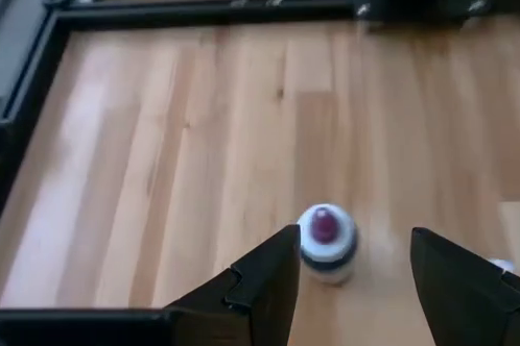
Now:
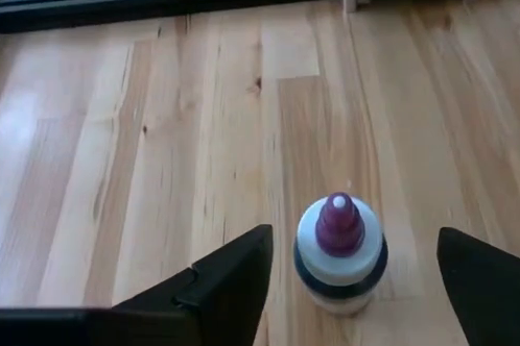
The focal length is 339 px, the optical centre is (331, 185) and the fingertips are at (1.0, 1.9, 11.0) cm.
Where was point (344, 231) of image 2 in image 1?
[327, 230]
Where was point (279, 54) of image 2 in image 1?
[299, 69]
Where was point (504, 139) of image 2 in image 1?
[476, 159]
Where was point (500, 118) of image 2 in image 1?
[475, 141]
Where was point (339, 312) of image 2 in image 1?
[326, 281]
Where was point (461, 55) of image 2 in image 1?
[451, 82]
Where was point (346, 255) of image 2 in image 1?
[328, 243]
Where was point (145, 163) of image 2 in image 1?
[187, 153]
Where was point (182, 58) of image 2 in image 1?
[219, 65]
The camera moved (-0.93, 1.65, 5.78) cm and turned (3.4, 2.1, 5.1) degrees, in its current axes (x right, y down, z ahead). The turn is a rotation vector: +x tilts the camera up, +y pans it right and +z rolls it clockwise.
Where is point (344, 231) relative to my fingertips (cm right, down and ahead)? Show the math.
Same point in image 1: (327, 230)
Lens distortion: small
Corrected for the turn = (327, 230) rotated by (-3.4, -2.1, -5.1) degrees = (319, 251)
Shift in x = 319 - 344 = -25 px
Pixels from centre = 319 - 331 = -12 px
Depth = (focal length * move right - pixels from centre * move ahead) / shift = (339 * (-0.93) - (-12) * 5.78) / (-25) = (-315.27 - (-69.36)) / (-25) = -245.91 / (-25) = 9.8 cm
Right of the camera = (x - centre x) * depth / focal length = (344 - 331) * 9.8 / 339 = 0.4 cm
Down from the camera = (y - centre y) * depth / focal length = (231 - 185) * 9.8 / 339 = 1.3 cm
From the fingertips = (right, down, depth) - fingertips = (0.4, 1.3, 9.8) - (1.0, 1.9, 11.0) = (-0.6, -0.6, -1.2) cm
Between the fingers? yes
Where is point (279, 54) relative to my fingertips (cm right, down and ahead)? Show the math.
Same point in image 1: (299, 69)
Lens distortion: small
Corrected for the turn = (299, 69) rotated by (-3.4, -2.1, -5.1) degrees = (278, 94)
Shift in y = 94 - 54 = 40 px
Pixels from centre = 94 - 185 = -91 px
Depth = (focal length * move down - pixels from centre * move ahead) / shift = (339 * 1.65 - (-91) * 5.78) / 40 = (559.35 - (-525.98)) / 40 = 1085.33 / 40 = 27.1 cm
Right of the camera = (x - centre x) * depth / focal length = (279 - 331) * 27.1 / 339 = -4.2 cm
Down from the camera = (y - centre y) * depth / focal length = (54 - 185) * 27.1 / 339 = -10.5 cm
From the fingertips = (right, down, depth) - fingertips = (-4.2, -10.5, 27.1) - (1.0, 1.9, 11.0) = (-5.2, -12.4, 16.1) cm
Between the fingers? no
